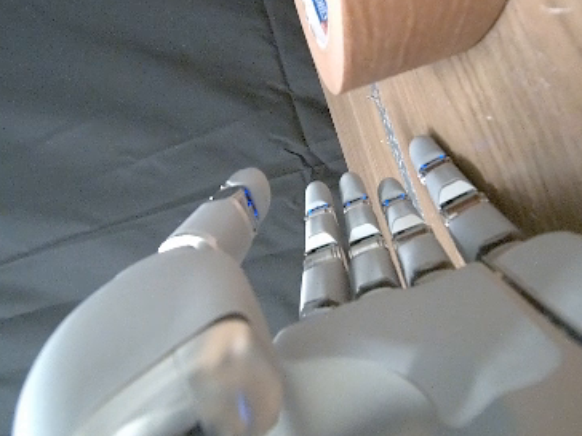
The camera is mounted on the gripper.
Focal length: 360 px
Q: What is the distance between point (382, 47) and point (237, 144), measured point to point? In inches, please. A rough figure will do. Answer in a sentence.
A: The distance of point (382, 47) from point (237, 144) is about 20 in.
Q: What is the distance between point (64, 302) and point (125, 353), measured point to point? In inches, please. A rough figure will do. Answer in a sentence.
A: The distance of point (64, 302) from point (125, 353) is about 26 in.
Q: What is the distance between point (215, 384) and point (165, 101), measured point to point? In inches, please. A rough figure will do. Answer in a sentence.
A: The distance of point (215, 384) from point (165, 101) is about 25 in.
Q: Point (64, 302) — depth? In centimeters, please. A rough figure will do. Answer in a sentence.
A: Seen from the camera, point (64, 302) lies at a depth of 62 cm.
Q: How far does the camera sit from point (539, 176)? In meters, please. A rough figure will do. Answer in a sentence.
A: In camera coordinates, point (539, 176) has a depth of 0.11 m.
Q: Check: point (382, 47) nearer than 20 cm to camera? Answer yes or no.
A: yes
